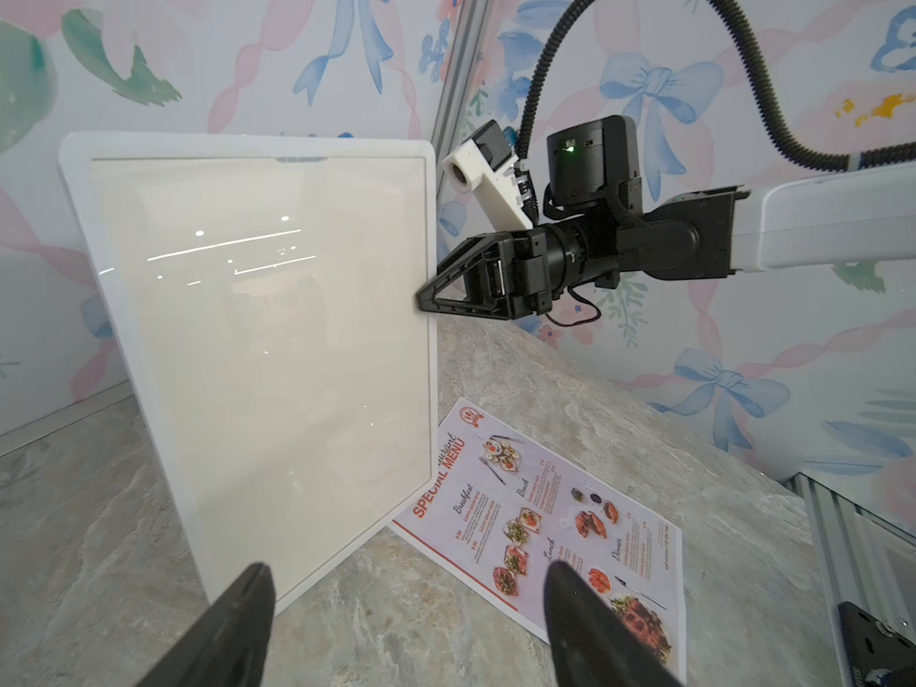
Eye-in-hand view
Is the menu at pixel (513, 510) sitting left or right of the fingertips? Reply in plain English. To center on the menu at pixel (513, 510), the arm must translate right.
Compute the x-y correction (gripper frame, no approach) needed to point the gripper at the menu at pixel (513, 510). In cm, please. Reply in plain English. The alignment correction needed for the menu at pixel (513, 510) in the end effector's frame is 11.3 cm right and 24.6 cm down.
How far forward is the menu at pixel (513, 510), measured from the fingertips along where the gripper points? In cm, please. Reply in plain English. Along where the gripper points, the separation between its tips and the menu at pixel (513, 510) is 24.7 cm.
